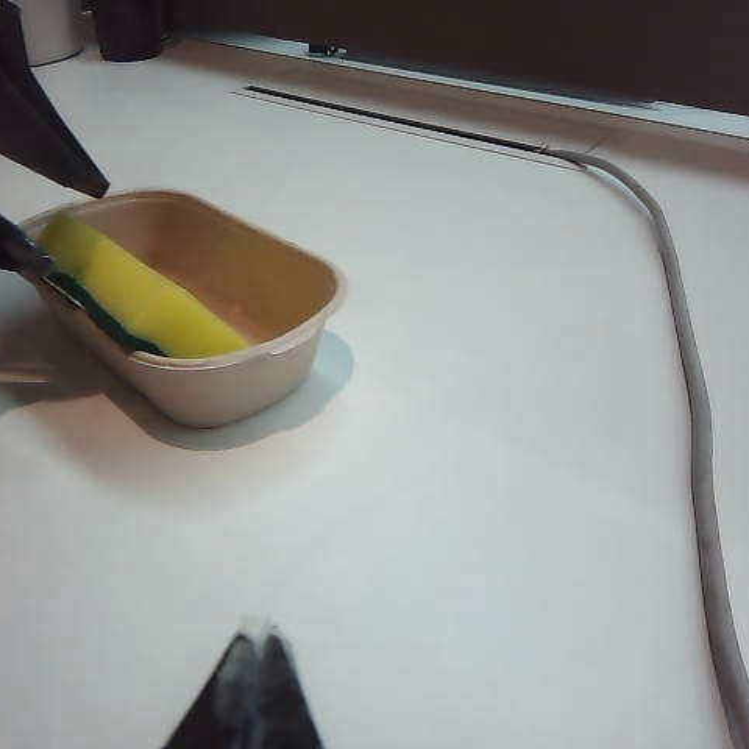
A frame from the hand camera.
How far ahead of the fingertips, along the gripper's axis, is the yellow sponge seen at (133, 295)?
Around 235mm.
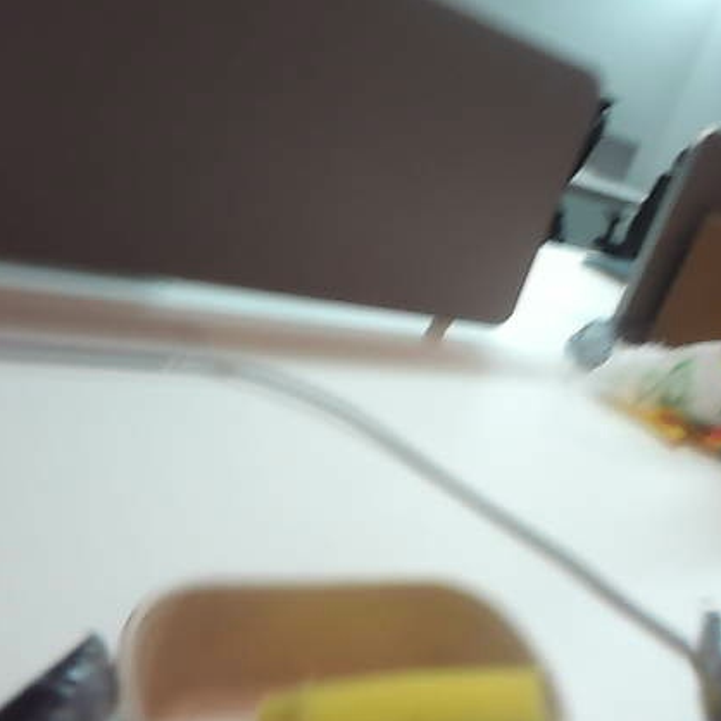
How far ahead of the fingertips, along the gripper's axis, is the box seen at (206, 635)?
Around 162mm.
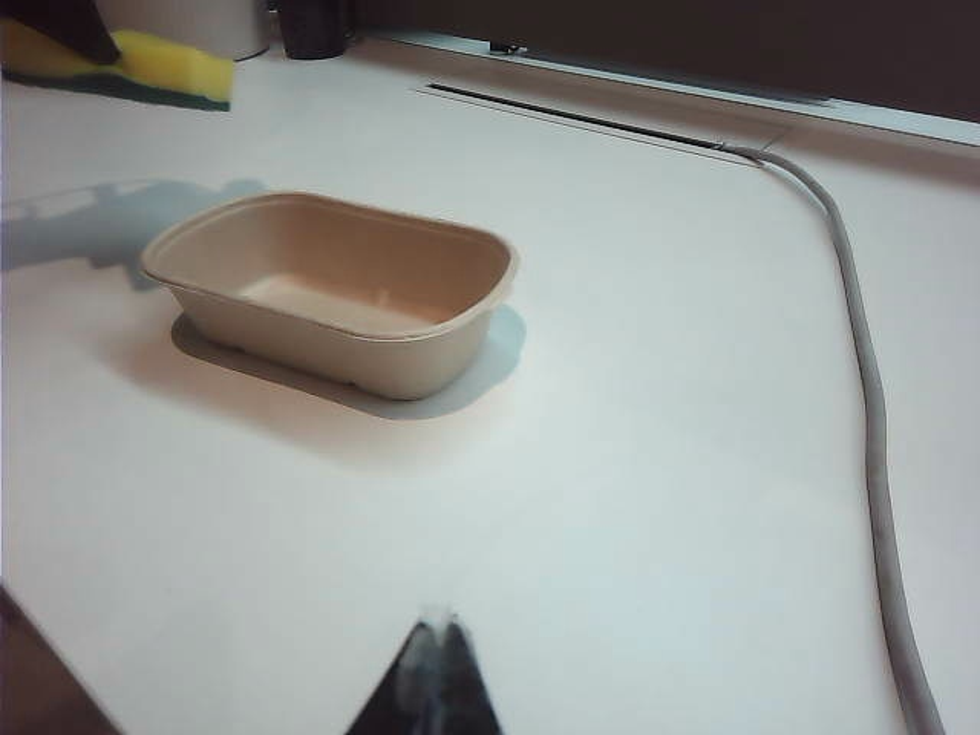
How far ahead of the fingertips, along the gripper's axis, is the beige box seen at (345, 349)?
Around 200mm.
